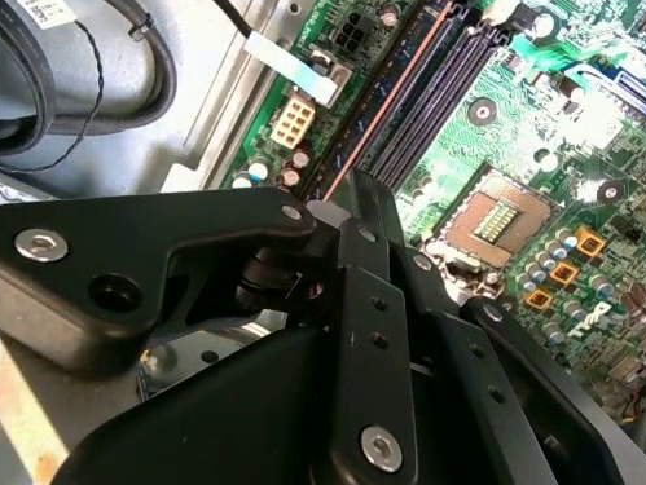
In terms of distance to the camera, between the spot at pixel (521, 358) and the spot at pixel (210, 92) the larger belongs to the spot at pixel (210, 92).
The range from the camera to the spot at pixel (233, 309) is 10.6 centimeters.
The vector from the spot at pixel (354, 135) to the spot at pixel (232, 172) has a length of 6.1 centimeters.
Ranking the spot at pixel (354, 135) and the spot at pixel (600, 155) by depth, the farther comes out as the spot at pixel (600, 155).
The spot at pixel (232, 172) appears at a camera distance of 22.0 centimeters.
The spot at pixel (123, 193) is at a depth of 24.2 centimeters.
